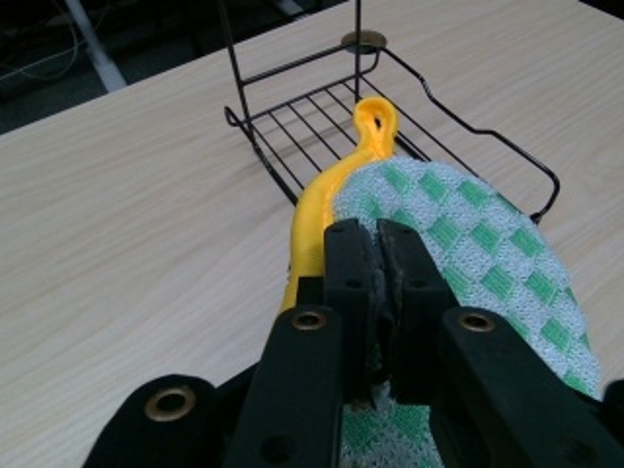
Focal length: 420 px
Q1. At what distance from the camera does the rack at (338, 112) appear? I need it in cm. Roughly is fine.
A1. Roughly 39 cm

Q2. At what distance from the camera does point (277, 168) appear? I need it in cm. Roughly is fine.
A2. Roughly 35 cm

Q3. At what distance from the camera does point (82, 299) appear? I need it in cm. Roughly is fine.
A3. Roughly 29 cm

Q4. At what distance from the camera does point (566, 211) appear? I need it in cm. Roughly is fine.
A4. Roughly 30 cm

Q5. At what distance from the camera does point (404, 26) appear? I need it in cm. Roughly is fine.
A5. Roughly 47 cm

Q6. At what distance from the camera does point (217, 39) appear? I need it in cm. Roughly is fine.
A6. Roughly 172 cm

